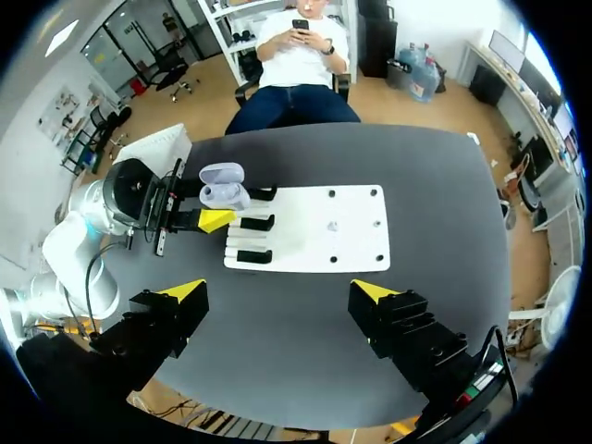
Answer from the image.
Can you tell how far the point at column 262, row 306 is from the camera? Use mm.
Its depth is about 315 mm.
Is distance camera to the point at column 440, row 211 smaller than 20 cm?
Nope
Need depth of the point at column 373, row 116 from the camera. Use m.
Its depth is about 1.338 m.
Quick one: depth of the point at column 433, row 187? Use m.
That's 0.323 m.
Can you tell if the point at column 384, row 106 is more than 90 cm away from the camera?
Yep
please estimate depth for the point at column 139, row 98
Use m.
2.888 m from the camera.
